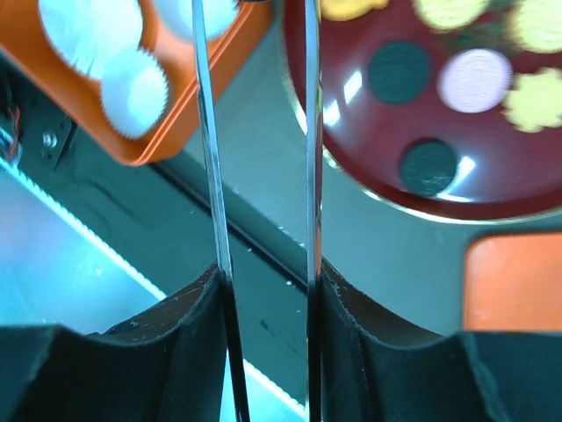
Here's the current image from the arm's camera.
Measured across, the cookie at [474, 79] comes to 4.9 cm.
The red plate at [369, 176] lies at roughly 29.8 cm from the camera.
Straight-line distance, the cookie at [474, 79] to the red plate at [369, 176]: 10.6 cm.
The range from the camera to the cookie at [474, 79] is 25.5 cm.
